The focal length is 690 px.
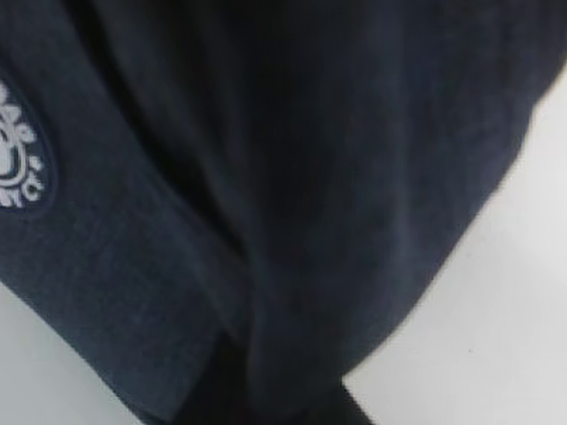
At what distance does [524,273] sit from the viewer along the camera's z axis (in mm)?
210

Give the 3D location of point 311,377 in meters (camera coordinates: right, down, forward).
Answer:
(0.004, 0.023, 0.096)

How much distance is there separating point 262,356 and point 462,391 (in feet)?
0.386

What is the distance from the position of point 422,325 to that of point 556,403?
0.138 ft

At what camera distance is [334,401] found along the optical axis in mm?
93

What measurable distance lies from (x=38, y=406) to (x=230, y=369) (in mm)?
111

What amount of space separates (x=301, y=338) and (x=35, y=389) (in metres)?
0.123

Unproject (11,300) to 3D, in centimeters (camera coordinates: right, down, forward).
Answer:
(-7.8, 2.5, 19.6)

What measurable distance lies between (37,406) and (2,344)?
0.020 m

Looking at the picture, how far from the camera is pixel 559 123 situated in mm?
223

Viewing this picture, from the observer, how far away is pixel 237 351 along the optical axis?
10.5cm

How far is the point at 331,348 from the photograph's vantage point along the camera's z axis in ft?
0.319

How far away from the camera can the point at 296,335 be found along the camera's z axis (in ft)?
0.312

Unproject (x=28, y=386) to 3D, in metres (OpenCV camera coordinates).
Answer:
(-0.071, 0.048, 0.191)

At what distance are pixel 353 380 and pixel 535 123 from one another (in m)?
0.099

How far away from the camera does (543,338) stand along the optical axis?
0.205m

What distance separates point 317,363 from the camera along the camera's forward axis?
0.097 meters

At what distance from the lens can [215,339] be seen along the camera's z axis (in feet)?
0.369
